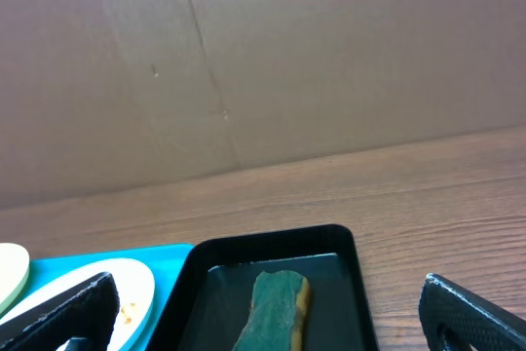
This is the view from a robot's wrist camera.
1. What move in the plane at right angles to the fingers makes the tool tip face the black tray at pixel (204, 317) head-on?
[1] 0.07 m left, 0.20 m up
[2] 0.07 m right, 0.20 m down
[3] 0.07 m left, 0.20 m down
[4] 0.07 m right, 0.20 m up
3
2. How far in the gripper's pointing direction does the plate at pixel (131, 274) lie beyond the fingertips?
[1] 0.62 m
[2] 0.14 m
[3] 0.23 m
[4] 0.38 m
3
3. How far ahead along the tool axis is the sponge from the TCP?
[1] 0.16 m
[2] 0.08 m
1
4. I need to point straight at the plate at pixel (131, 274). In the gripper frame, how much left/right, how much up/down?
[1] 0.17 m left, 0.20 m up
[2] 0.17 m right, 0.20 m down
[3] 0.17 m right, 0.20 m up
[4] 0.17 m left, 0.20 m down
4
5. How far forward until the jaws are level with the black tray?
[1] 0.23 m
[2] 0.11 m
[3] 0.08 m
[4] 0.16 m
4
